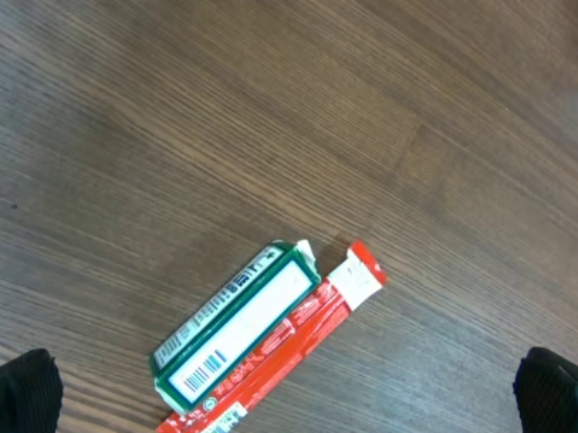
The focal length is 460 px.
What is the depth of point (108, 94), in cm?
23.6
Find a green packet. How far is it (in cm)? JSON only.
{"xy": [199, 354], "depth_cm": 21.9}
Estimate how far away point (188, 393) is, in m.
0.218
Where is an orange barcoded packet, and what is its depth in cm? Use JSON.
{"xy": [196, 430], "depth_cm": 24.7}
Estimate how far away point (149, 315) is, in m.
0.245
